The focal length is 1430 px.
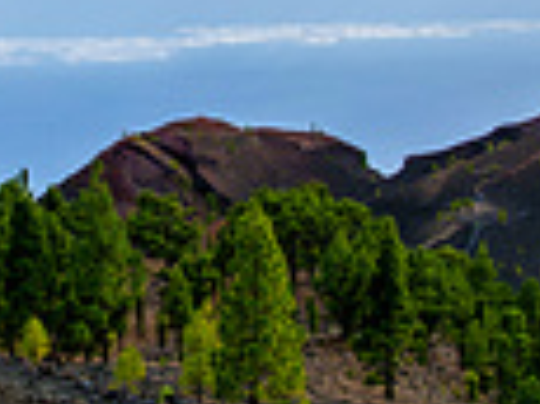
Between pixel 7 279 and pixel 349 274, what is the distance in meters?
19.3

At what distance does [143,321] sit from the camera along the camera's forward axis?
8062cm

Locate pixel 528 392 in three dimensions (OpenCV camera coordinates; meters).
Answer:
(9.87, 7.16, 53.84)

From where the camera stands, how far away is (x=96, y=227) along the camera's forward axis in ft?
230

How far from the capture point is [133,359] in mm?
49268

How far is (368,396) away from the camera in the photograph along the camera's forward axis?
65695 millimetres

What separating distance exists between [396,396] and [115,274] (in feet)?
48.2

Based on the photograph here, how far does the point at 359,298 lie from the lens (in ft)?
238

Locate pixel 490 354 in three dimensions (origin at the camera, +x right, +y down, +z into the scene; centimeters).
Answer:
(1134, 770, 7232)

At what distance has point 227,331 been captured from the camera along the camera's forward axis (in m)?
48.0

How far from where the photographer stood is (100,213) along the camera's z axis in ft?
238

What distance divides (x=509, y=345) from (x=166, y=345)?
73.3 ft

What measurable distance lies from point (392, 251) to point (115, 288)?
13.6 m

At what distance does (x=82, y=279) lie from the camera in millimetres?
66141

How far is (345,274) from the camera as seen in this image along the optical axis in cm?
7509

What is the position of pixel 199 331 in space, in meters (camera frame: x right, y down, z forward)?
(-2.19, 4.32, 49.68)
